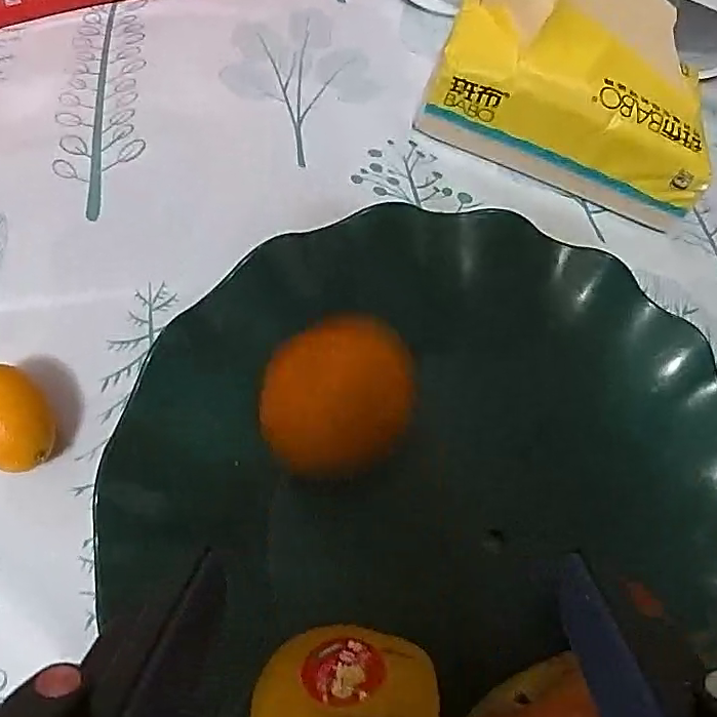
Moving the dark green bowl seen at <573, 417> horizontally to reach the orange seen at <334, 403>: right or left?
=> left
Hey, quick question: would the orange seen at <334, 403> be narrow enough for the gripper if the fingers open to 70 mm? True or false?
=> true
